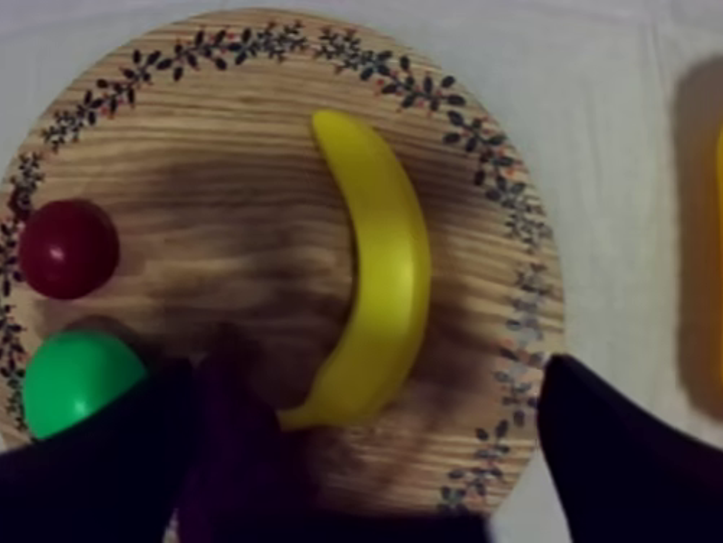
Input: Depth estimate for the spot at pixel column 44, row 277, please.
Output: 22.1 centimeters
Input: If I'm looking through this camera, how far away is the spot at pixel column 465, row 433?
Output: 25.2 centimeters
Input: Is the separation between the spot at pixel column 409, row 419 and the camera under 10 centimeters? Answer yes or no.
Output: no
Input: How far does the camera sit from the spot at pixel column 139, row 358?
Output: 25.9 centimeters
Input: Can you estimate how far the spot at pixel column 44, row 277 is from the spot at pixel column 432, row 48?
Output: 21.4 centimeters
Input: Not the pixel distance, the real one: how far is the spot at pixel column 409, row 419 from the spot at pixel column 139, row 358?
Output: 13.4 centimeters
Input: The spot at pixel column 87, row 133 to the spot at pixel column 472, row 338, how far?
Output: 21.5 centimeters
